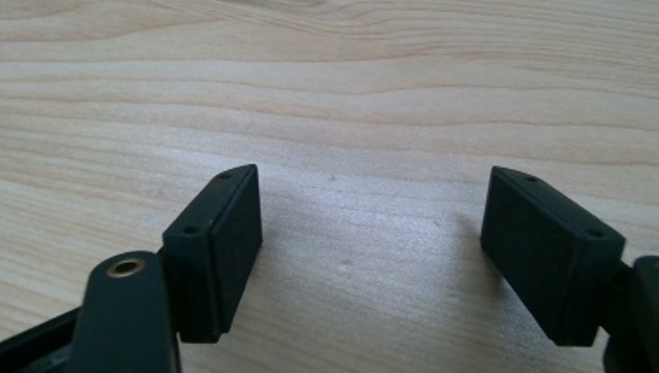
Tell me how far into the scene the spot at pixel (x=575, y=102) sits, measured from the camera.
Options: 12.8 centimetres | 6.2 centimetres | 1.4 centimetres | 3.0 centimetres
12.8 centimetres
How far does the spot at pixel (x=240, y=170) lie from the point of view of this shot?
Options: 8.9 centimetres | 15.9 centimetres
8.9 centimetres
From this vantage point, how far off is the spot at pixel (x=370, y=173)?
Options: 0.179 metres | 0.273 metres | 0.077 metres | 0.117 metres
0.117 metres
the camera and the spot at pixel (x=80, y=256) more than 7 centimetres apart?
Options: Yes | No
Yes
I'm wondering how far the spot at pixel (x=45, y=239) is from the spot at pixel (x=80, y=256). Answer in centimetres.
1.3 centimetres
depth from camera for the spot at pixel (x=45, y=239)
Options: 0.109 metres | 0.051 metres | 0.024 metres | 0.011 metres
0.109 metres
